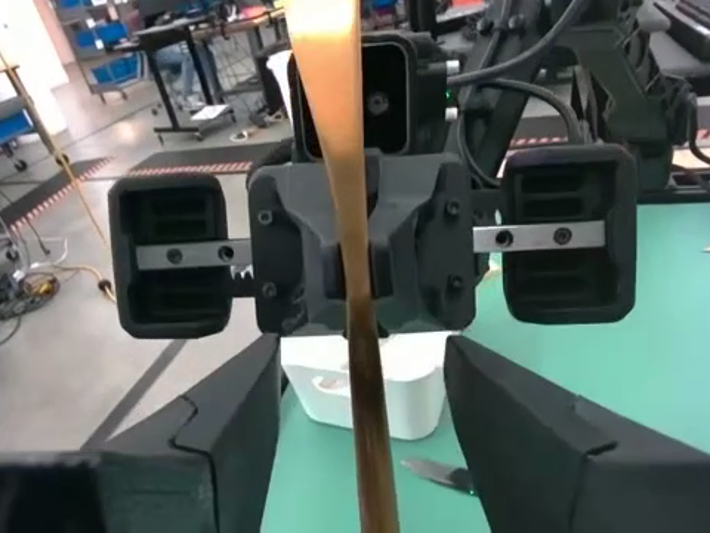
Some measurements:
point (x=145, y=43) distance to camera = 3837 mm
the held utensil @ (x=346, y=253) camera range = 98 mm
more distant: point (x=252, y=184) or point (x=173, y=446) = point (x=252, y=184)
camera proximity point (x=389, y=159) vs point (x=203, y=46) = point (x=389, y=159)
